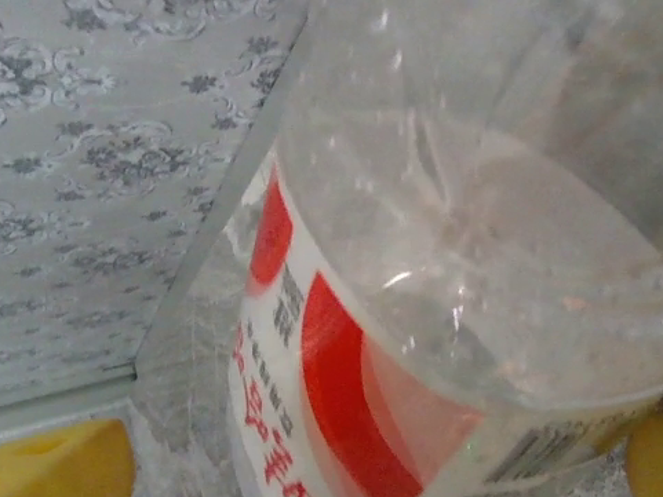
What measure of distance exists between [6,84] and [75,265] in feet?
0.56

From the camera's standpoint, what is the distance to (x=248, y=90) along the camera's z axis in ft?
0.79

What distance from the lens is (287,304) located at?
3.19 inches

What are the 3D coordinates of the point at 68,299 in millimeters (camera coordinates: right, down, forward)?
(-187, 36, 398)

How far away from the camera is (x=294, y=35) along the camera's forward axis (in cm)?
21.6

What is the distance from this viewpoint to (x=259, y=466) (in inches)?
3.66

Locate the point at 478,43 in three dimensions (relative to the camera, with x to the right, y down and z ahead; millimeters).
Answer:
(33, -46, 118)

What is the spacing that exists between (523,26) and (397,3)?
44 millimetres

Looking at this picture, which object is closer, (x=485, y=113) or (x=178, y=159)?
(x=485, y=113)

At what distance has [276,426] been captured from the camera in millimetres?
87

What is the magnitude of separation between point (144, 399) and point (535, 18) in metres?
0.49

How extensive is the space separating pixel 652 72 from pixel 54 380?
62.2 cm

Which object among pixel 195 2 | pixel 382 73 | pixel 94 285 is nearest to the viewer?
pixel 382 73

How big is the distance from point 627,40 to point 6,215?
0.931 ft

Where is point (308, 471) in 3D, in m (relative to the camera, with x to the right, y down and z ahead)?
(-0.003, 0.034, 0.083)

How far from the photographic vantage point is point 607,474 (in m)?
0.10

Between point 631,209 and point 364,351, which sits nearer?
point 364,351

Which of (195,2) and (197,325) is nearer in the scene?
(195,2)

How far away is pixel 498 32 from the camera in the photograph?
0.371 feet

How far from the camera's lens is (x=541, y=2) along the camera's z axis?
0.10 meters

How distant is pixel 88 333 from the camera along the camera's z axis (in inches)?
19.03

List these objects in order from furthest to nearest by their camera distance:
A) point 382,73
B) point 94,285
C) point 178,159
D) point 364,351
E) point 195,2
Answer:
point 94,285 > point 178,159 > point 195,2 > point 382,73 > point 364,351

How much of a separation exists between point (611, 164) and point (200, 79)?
179 millimetres
